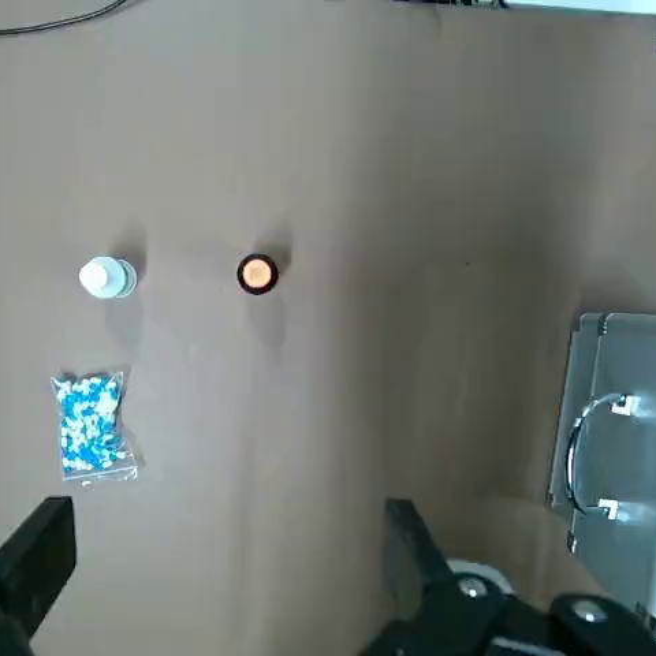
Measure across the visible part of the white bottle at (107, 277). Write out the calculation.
True span ≈ 4.4 cm
Edges: (107, 257), (107, 298)
Span in pixels = 298 - 257 = 41 px
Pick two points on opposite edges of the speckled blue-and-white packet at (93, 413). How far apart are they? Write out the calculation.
True span ≈ 13.0 cm
Edges: (89, 377), (101, 478)
Span in pixels = sqrt((101 - 89)^2 + (478 - 377)^2) = 102 px
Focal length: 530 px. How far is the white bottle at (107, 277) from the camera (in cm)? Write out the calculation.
Depth = focal length * true span / span in pixels = 530 * 4.4 / 41 = 56.9 cm
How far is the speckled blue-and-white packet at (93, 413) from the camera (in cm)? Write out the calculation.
Depth = focal length * true span / span in pixels = 530 * 13.0 / 102 = 67.5 cm
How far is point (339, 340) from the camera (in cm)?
65.1
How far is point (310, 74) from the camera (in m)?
0.625
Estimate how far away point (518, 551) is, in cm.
67.2
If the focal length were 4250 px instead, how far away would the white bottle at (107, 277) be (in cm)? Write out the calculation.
Depth = focal length * true span / span in pixels = 4250 * 4.4 / 41 = 456.1 cm
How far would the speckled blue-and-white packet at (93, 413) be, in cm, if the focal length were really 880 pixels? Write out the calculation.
Depth = focal length * true span / span in pixels = 880 * 13.0 / 102 = 112.2 cm
